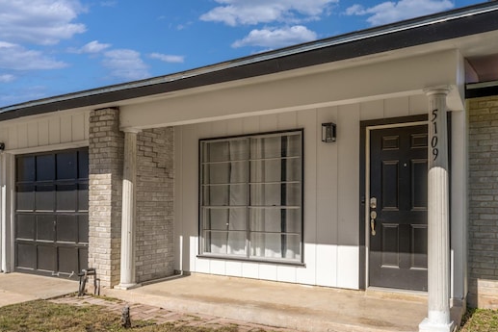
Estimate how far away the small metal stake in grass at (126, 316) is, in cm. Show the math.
Edge pixels: (125, 306), (126, 328)
Real span ≈ 22.7 cm
Apparent span = √((126 - 125)² + (328 - 306)²) = 22 px
Focal length ≈ 400 px
Depth = focal length × real span / apparent span = 400 × 22.7 / 22 = 412.7 cm
